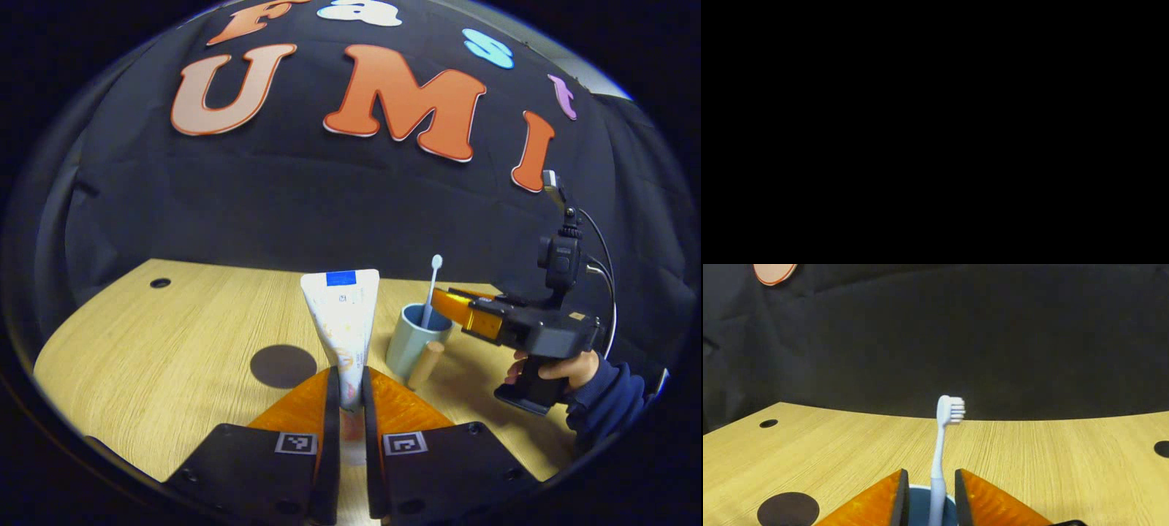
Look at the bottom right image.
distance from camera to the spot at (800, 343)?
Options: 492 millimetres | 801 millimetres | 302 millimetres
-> 492 millimetres
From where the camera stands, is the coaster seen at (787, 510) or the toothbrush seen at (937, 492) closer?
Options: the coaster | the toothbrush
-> the toothbrush
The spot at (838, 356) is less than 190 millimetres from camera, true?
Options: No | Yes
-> No
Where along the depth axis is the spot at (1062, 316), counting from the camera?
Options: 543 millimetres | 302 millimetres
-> 302 millimetres
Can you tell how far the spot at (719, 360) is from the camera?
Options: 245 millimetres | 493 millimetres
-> 493 millimetres
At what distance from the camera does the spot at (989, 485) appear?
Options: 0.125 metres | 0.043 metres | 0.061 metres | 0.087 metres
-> 0.125 metres
